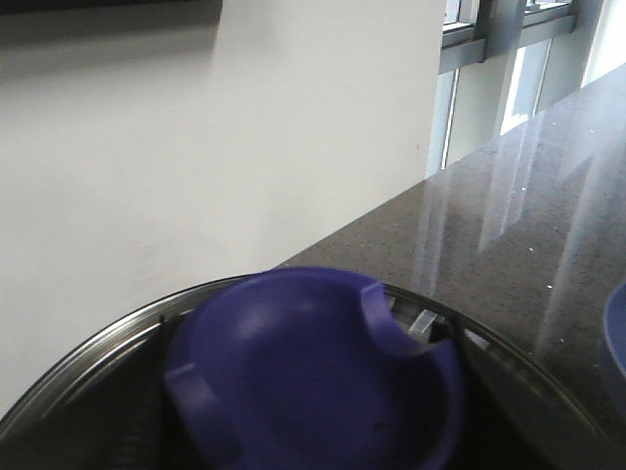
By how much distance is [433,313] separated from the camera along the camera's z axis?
0.635 feet

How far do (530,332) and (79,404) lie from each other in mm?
478

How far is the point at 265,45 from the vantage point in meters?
0.44

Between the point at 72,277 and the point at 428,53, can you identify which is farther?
the point at 428,53

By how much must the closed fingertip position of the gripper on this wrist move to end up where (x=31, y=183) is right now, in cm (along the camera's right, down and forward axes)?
(-19.0, -5.5, 21.3)

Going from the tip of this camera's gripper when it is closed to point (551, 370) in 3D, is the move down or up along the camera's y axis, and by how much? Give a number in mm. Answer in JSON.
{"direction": "down", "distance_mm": 105}

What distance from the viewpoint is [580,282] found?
0.55 m

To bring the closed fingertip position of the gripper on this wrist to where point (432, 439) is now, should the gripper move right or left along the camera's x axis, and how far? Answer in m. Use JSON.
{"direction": "right", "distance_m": 0.021}

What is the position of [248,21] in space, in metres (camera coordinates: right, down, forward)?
(-0.056, -0.167, 0.417)

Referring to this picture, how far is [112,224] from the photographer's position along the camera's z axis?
383 millimetres

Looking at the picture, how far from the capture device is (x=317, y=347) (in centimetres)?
10.3

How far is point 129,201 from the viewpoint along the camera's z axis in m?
0.39

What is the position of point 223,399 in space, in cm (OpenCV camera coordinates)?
(-1.7, 3.5, 9.2)

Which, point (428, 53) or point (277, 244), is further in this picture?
point (428, 53)

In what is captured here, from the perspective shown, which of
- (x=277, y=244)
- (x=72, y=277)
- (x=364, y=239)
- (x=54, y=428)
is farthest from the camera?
(x=364, y=239)

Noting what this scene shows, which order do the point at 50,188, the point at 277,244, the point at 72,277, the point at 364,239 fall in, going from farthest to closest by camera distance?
the point at 364,239 > the point at 277,244 > the point at 72,277 > the point at 50,188

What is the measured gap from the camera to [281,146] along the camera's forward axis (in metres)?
0.50

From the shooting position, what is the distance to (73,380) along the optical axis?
81 millimetres

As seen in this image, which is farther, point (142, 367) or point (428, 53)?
point (428, 53)

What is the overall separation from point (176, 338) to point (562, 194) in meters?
0.75

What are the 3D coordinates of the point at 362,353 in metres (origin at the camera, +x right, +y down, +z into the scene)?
(0.010, 0.029, 0.101)

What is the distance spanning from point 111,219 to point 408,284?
31.7 centimetres

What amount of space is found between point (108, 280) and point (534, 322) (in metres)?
0.40

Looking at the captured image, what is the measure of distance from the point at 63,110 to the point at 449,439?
329 mm

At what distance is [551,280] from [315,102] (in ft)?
1.08

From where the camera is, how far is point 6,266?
0.34 m

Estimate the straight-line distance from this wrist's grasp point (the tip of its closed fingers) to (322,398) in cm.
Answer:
2.1
